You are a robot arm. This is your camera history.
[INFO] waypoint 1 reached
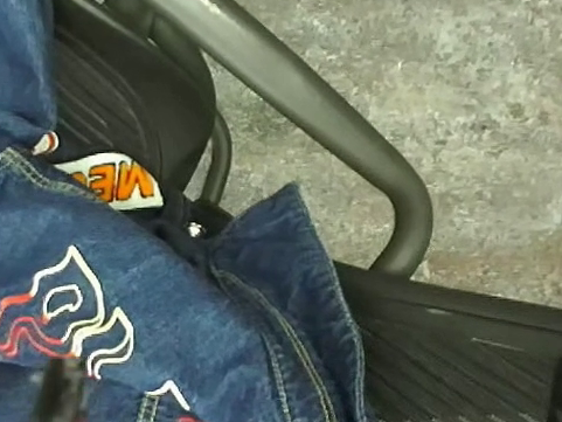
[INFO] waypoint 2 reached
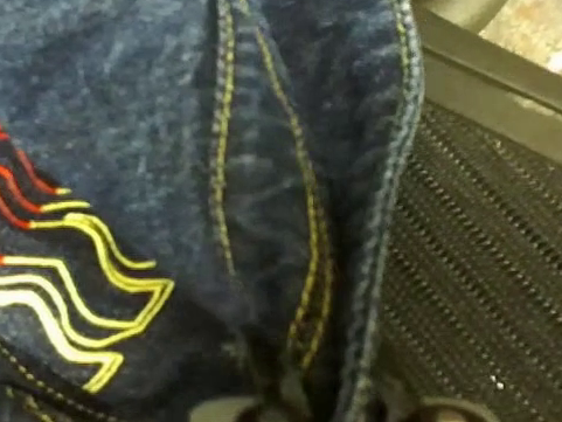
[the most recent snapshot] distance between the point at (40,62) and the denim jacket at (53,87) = 0.005 metres
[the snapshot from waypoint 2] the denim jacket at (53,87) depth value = 0.169 metres
